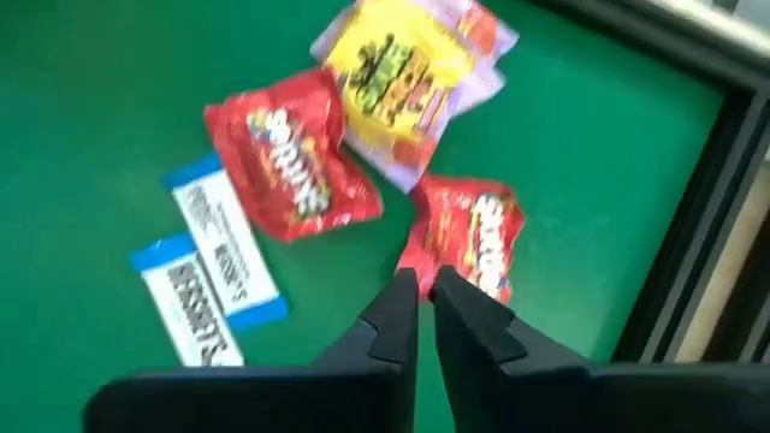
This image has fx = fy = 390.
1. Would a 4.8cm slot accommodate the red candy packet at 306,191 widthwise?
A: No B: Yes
A
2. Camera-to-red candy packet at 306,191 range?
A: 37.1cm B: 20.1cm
B
